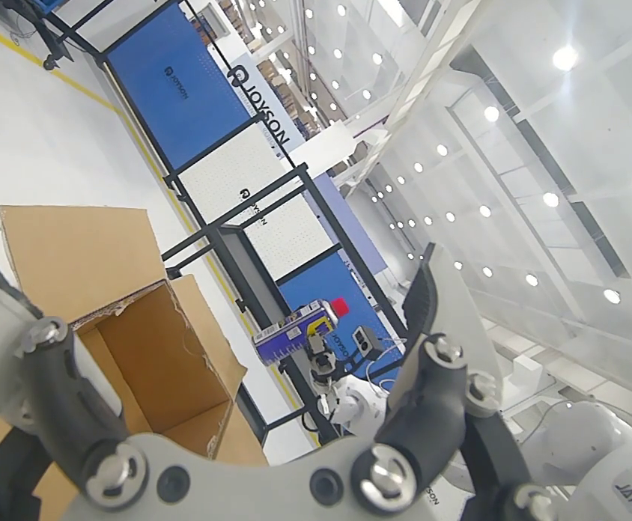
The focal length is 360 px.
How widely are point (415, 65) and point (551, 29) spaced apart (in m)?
1.536

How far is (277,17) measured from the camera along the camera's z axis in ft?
18.417

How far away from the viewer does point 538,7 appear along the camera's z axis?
4136mm

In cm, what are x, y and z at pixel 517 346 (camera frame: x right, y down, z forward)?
(339.6, 145.9, 676.8)

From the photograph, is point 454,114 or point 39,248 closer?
point 39,248

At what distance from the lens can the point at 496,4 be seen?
4.402 m

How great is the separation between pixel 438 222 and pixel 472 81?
8.247ft

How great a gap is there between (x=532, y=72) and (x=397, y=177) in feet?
8.604

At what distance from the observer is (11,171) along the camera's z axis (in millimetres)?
1316

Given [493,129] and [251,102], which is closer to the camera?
[251,102]

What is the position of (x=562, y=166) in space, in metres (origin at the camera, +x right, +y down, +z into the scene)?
(3.213, -1.233, 5.066)

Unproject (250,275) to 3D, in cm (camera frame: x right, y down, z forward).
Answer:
(-21.3, 4.9, 116.5)

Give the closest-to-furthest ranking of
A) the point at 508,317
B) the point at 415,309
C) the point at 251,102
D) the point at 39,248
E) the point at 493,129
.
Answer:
the point at 415,309 < the point at 39,248 < the point at 251,102 < the point at 493,129 < the point at 508,317

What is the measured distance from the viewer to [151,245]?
527 mm

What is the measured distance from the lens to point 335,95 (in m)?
6.207

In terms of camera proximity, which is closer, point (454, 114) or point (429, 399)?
point (429, 399)

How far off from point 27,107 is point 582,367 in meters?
7.740

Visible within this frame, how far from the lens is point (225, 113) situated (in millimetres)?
3117

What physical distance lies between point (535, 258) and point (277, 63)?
5254mm

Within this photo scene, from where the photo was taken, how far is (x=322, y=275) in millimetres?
3224

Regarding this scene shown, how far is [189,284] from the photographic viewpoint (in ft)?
2.145

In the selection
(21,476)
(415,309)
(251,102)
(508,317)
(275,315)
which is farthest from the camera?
(508,317)

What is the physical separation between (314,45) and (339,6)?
35.86 inches
